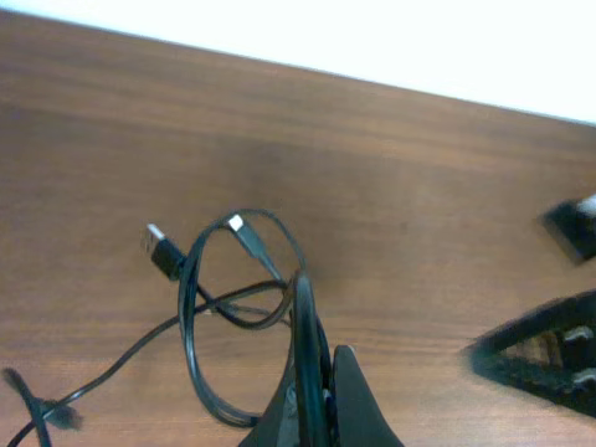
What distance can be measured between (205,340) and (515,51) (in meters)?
0.58

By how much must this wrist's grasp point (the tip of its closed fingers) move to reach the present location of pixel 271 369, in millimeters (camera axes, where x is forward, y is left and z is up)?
(323, 35, -116)

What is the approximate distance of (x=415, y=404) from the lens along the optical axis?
0.43 m

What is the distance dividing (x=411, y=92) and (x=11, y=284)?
0.58 meters

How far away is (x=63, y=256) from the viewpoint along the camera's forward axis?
43.0 cm

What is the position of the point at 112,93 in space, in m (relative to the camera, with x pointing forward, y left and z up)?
(0.527, 0.231, 0.163)

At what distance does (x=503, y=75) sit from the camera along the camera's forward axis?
2.014 feet

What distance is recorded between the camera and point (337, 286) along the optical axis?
0.47m

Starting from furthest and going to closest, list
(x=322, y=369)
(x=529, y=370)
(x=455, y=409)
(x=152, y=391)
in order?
(x=455, y=409)
(x=152, y=391)
(x=529, y=370)
(x=322, y=369)

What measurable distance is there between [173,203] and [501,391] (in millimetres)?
440

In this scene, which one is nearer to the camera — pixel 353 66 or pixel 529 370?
pixel 529 370

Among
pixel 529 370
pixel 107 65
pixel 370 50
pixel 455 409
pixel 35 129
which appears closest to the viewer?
pixel 529 370

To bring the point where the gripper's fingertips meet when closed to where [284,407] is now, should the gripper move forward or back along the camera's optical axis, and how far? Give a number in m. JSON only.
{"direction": "back", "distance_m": 0.029}

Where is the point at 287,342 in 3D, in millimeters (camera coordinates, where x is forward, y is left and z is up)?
(432, 10, -126)

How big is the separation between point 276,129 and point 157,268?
23.9 centimetres

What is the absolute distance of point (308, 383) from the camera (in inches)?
2.81

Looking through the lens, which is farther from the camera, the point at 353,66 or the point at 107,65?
the point at 353,66

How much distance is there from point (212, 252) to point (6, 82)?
0.32 meters

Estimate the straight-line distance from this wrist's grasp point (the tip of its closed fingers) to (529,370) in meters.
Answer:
0.18

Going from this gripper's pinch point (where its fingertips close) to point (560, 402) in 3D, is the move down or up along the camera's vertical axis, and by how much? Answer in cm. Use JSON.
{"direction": "down", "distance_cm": 6.3}

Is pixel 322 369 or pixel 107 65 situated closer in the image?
pixel 322 369

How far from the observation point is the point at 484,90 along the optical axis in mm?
646

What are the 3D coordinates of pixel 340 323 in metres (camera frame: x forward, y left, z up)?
(0.452, -0.049, -0.112)

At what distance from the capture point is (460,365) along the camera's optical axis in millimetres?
455

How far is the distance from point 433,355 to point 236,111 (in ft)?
1.31

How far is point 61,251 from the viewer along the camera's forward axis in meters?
0.43

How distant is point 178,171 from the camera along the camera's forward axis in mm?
497
